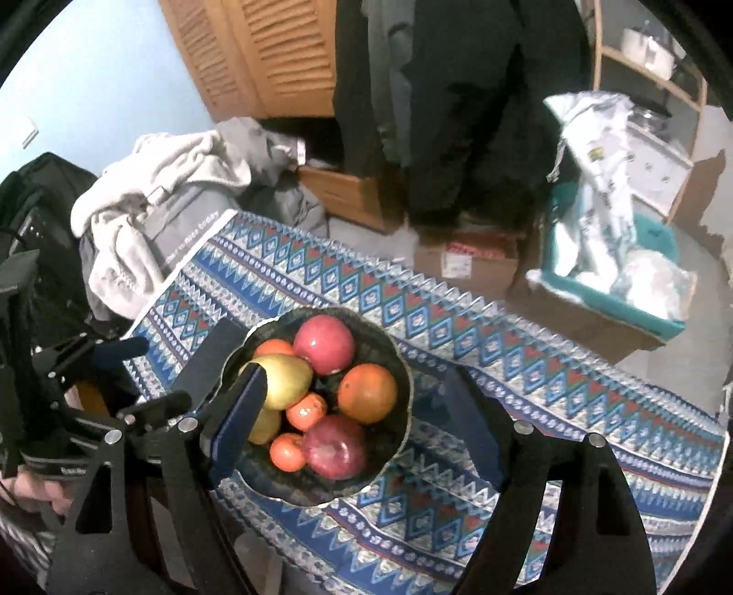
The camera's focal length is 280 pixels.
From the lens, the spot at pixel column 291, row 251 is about 455 millimetres away.
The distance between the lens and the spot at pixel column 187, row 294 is 471 millimetres.
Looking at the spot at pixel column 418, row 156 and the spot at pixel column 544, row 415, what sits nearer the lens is the spot at pixel column 544, row 415.
